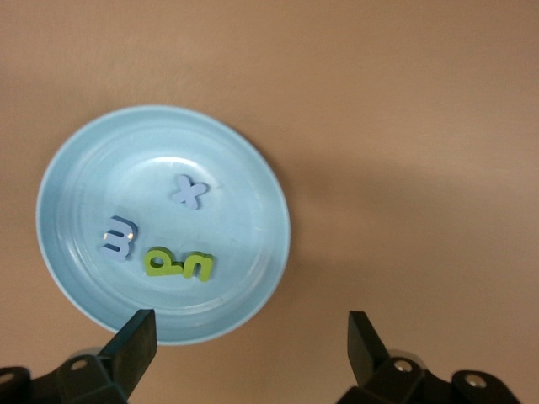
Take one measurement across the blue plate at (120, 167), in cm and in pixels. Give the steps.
Physical size ~ 19.9 cm
Edges: (39, 190), (286, 257)
Apparent size = sqrt((286 - 39)**2 + (257 - 190)**2) = 256 px
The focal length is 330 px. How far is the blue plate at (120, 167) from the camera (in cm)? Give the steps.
Depth = focal length * physical size / apparent size = 330 * 19.9 / 256 = 25.7 cm
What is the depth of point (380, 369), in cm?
10.3
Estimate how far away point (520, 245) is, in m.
0.303
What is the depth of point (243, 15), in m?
0.251
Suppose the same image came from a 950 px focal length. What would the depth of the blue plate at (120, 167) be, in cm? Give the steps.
Depth = focal length * physical size / apparent size = 950 * 19.9 / 256 = 73.8 cm
